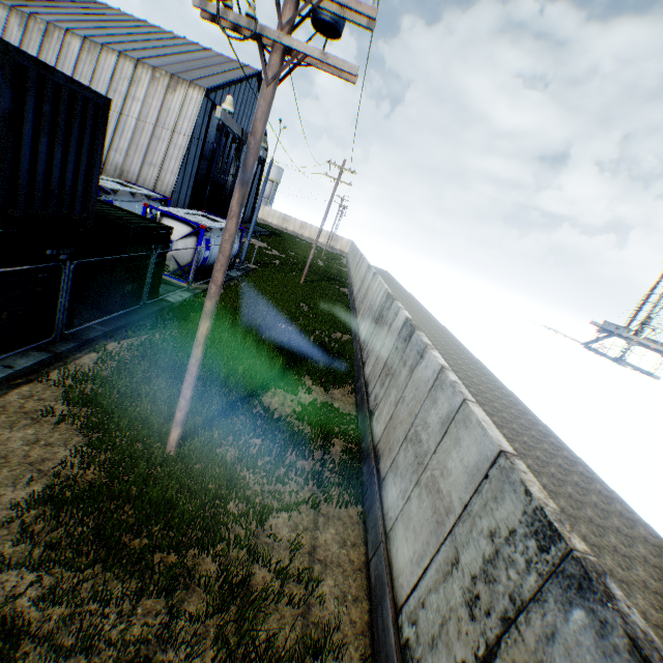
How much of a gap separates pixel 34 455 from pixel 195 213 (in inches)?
638

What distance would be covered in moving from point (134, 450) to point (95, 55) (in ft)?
116

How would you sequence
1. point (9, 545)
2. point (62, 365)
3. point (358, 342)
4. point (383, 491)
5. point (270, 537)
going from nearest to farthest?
point (9, 545), point (270, 537), point (383, 491), point (62, 365), point (358, 342)

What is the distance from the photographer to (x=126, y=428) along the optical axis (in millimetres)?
6770

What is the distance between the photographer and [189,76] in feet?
92.0

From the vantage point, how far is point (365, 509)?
718cm

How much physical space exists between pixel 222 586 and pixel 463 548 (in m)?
3.50

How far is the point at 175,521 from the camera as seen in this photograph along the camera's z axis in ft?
17.6

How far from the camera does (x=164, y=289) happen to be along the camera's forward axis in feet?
48.4

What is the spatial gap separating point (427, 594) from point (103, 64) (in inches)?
1528

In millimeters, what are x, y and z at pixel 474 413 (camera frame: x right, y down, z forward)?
(1992, 1143, 4602)

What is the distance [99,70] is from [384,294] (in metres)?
31.3

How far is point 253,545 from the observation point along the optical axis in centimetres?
575

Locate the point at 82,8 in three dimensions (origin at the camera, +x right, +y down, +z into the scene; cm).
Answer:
(-2353, -3048, 3131)

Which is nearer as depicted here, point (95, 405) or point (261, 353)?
point (95, 405)

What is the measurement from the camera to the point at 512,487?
347 cm

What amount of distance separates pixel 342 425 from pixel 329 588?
4902 mm

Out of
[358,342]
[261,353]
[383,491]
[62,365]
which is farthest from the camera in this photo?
[358,342]

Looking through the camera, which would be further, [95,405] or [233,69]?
[233,69]

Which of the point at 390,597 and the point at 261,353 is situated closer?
the point at 390,597

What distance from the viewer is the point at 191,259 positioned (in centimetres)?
1634

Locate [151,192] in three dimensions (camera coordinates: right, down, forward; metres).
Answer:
(-11.45, -8.87, 21.11)

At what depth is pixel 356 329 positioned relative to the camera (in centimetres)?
1795
